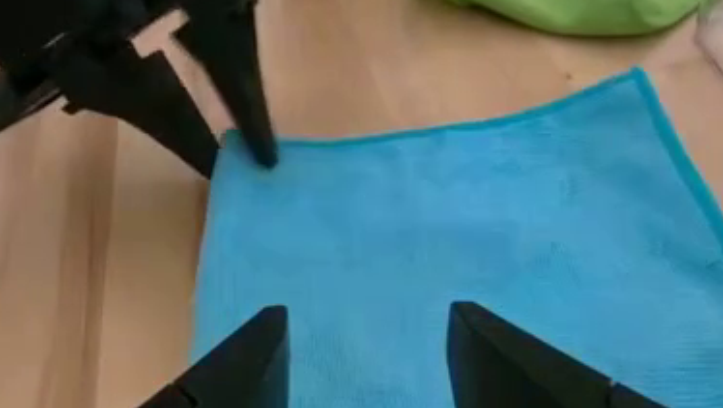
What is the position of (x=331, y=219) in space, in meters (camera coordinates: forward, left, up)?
(0.272, 0.014, -0.007)

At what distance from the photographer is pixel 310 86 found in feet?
1.136

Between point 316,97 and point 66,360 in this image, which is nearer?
point 66,360

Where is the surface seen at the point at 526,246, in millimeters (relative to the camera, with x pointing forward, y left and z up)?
(254, -65, -17)

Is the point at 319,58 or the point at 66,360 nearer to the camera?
the point at 66,360

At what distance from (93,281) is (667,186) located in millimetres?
244

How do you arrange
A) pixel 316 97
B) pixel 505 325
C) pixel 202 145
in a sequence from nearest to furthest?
1. pixel 505 325
2. pixel 202 145
3. pixel 316 97

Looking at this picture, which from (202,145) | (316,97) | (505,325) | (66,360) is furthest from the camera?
(316,97)

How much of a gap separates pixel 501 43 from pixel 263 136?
0.519 ft

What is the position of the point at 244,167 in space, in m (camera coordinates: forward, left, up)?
(0.295, 0.056, 0.017)

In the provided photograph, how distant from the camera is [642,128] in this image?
0.296 meters

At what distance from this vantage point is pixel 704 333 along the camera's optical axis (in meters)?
0.221

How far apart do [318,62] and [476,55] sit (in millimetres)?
89

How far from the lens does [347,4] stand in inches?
16.02

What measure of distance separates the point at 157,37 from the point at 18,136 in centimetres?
10.9

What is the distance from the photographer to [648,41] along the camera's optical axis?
0.348 meters

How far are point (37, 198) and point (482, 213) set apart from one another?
21.3 centimetres

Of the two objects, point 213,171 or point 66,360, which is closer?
point 66,360

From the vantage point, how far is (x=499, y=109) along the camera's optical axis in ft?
1.041

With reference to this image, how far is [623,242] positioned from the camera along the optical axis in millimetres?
252

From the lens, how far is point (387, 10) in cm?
39.8

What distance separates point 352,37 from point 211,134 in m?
0.124

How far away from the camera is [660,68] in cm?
33.0
